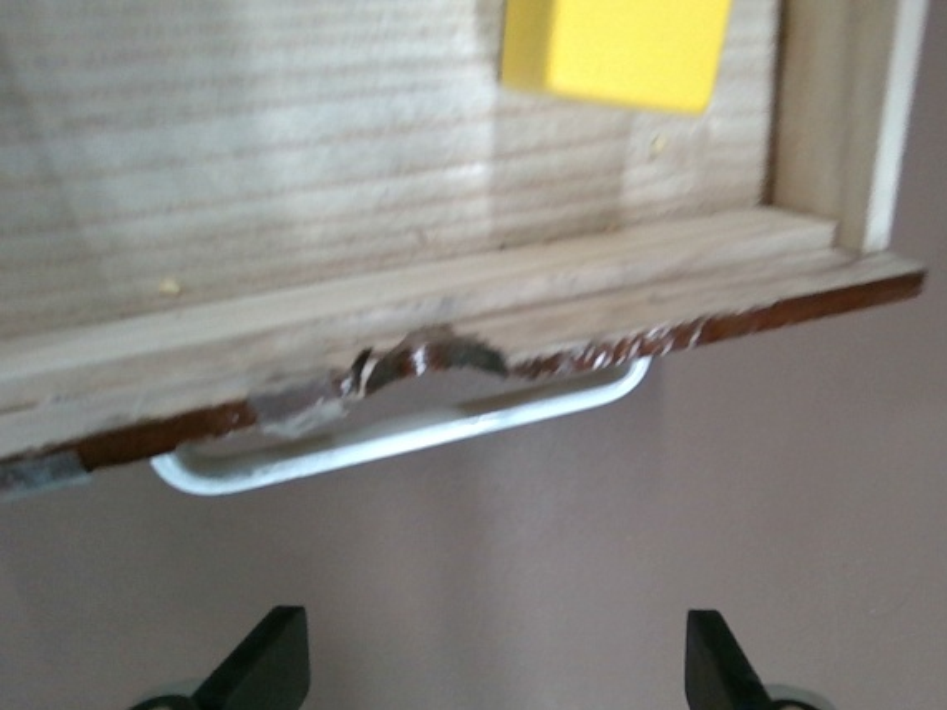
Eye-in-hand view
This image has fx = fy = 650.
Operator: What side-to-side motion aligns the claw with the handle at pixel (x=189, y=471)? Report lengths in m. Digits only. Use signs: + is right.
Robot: -0.093
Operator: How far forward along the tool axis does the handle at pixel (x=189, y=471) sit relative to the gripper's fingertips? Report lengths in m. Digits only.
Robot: 0.030
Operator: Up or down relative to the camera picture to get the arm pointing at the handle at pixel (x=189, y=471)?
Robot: up
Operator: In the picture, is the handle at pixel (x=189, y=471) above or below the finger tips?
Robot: above
